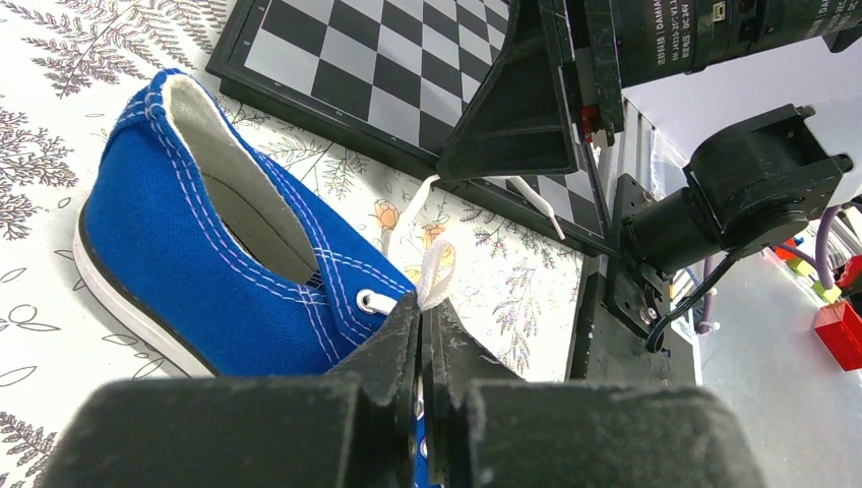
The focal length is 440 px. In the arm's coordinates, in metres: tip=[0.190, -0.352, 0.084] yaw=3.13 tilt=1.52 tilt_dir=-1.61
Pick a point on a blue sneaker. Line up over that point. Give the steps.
Blue sneaker: at (226, 264)
Where the gripper would land: (340, 369)
Offset right in the image ≈ -0.063 m
Offset up in the image ≈ 0.002 m
Image right, in the arm's axes = (cos(yaw), sin(yaw)) = (cos(3.13), sin(3.13)) = (-1.000, 0.012)
Image up, in the arm's axes = (-sin(yaw), cos(yaw)) = (-0.012, -1.000)
Move = offset right × image right + offset up × image up = -0.063 × (-1.000, 0.012) + 0.002 × (-0.012, -1.000) = (0.063, -0.003) m
New position = tip + move = (0.190, -0.352) + (0.063, -0.003) = (0.253, -0.355) m
Length of the move = √(0.063² + (-0.003)²) = 0.063 m
Lined up to begin with (within 0.02 m)? 0.063 ≥ 0.02, so no
